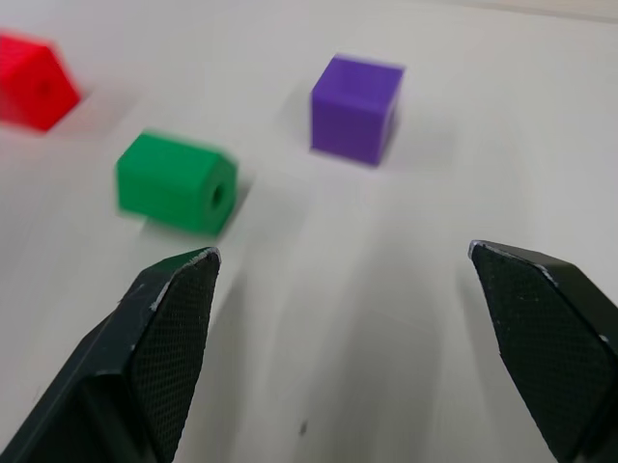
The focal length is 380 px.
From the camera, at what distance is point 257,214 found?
140mm

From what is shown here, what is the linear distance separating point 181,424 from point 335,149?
115 mm

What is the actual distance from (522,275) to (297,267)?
0.224 ft

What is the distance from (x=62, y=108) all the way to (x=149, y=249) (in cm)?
10.0

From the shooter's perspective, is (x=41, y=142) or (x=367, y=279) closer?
(x=367, y=279)

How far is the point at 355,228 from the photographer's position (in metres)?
0.136

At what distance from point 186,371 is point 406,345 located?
6.4 cm

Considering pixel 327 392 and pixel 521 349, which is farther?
pixel 327 392

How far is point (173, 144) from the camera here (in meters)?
0.123

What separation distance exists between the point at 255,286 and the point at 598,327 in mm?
90

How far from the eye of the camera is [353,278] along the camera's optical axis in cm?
12.4

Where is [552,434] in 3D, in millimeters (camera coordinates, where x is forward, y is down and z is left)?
(69, 38, -45)

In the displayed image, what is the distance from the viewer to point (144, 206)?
12.5 centimetres

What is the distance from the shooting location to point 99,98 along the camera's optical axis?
187 millimetres

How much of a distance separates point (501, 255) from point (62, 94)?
0.641 feet

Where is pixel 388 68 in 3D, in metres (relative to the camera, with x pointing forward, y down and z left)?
(0.151, -0.064, -0.032)

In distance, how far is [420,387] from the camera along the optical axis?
103 millimetres

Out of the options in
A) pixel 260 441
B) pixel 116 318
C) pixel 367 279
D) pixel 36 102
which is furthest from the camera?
pixel 36 102

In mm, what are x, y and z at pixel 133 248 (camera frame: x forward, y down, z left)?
(131, 7, 61)

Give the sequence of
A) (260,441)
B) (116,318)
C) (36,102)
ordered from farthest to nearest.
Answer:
1. (36,102)
2. (260,441)
3. (116,318)

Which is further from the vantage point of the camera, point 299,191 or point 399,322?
point 299,191

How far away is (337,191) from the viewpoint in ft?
0.482

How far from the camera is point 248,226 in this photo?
137mm
